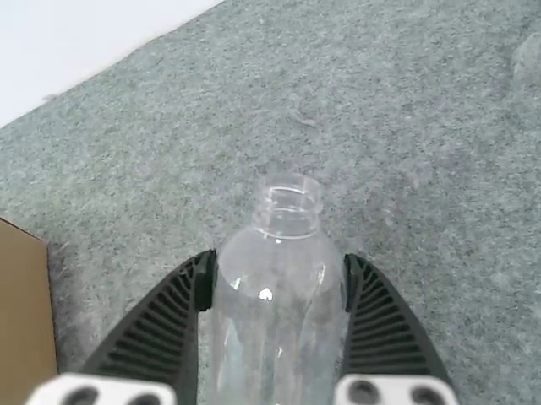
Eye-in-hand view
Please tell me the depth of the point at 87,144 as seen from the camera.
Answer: Around 356 millimeters
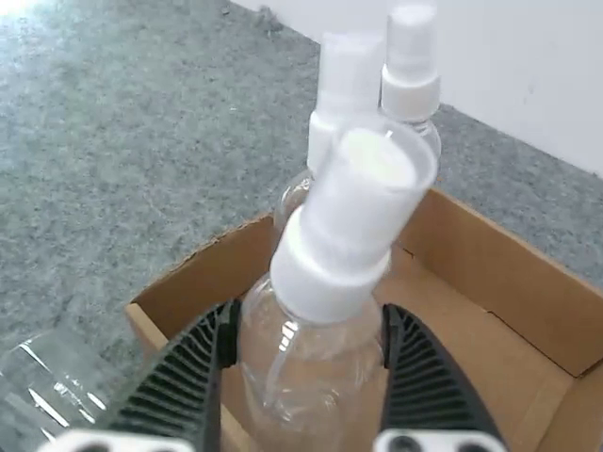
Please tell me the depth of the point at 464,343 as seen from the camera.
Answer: Around 278 millimeters
